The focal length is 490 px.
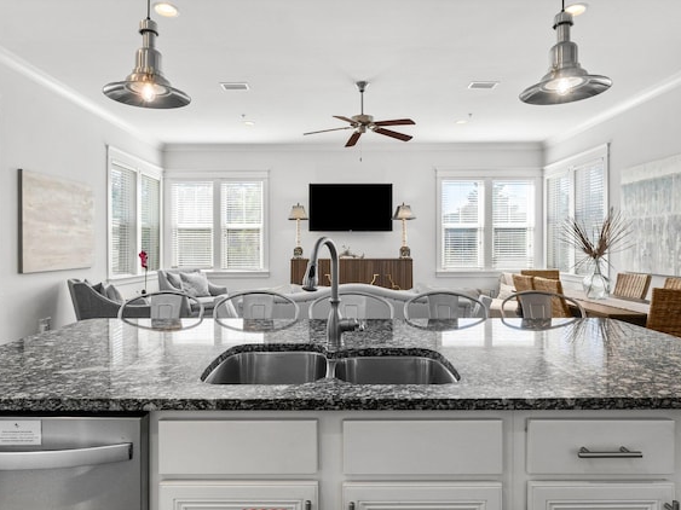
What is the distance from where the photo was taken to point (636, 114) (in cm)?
537

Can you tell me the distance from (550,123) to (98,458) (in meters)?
6.75

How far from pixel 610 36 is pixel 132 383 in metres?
4.13

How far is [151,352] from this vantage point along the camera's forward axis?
1.53 meters

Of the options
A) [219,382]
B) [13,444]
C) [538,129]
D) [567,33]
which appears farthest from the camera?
[538,129]

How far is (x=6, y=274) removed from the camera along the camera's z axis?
163 inches

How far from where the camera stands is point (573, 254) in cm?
685

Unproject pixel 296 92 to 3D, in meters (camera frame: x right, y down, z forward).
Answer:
(-0.46, -1.69, 5.12)

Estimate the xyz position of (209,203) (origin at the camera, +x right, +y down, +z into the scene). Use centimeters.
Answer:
(-211, -83, 790)

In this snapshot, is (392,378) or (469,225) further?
(469,225)

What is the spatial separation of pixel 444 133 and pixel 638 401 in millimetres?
6368

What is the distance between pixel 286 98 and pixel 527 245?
4676mm

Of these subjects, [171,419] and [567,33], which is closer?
[171,419]

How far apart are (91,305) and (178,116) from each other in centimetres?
268

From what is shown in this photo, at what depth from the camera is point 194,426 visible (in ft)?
3.55

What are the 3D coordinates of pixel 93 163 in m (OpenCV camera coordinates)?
(-2.85, -1.05, 5.63)

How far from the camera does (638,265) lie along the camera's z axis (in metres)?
5.25

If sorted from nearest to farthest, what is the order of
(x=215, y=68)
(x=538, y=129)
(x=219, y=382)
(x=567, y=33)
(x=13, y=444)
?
(x=13, y=444) → (x=219, y=382) → (x=567, y=33) → (x=215, y=68) → (x=538, y=129)

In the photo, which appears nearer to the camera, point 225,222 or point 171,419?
point 171,419

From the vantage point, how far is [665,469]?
1.09m

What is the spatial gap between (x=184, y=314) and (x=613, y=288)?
4.87m

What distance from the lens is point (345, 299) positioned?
8.89ft

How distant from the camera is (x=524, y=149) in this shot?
7.81 meters
